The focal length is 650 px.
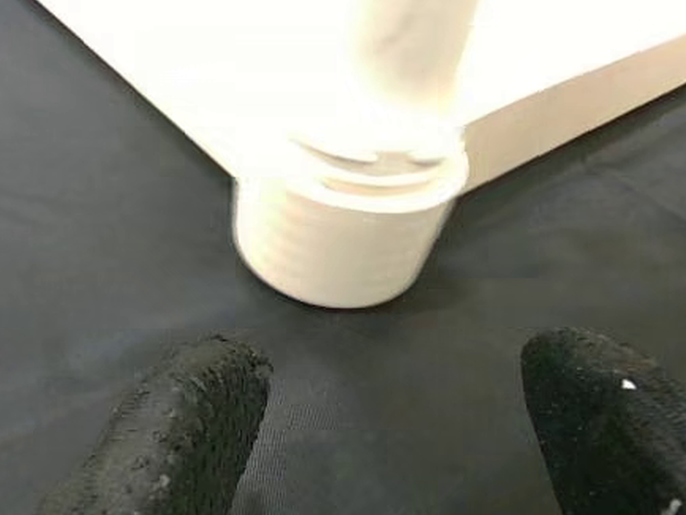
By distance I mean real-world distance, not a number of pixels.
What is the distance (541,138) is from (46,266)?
7.04 inches

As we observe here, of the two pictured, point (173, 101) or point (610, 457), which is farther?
point (173, 101)

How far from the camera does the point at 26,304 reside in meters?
0.154

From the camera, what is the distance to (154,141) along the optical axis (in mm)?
211

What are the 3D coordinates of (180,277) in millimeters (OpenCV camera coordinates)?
(-43, 5, 171)

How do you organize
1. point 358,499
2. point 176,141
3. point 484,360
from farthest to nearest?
point 176,141
point 484,360
point 358,499

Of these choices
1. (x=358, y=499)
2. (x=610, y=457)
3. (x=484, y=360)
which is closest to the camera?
(x=610, y=457)

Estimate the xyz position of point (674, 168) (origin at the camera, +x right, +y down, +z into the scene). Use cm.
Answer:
(14.1, -3.8, 27.5)

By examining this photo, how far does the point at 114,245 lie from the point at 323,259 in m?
0.058

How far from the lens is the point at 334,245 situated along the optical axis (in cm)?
15.8

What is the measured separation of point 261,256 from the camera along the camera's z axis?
0.170 m

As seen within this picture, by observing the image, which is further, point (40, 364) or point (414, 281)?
point (414, 281)

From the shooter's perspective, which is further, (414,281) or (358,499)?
(414,281)

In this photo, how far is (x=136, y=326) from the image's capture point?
0.156 metres

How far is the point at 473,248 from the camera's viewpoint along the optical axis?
20.7 centimetres

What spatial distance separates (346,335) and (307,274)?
0.019m

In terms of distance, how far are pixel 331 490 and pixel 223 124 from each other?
0.117 metres

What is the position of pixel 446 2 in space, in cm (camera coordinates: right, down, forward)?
(2.1, -5.2, 13.4)

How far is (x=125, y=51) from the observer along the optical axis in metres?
0.228

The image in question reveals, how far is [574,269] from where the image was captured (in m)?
0.211

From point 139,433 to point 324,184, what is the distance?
88 millimetres

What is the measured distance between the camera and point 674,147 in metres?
0.288

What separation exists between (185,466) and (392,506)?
83 mm
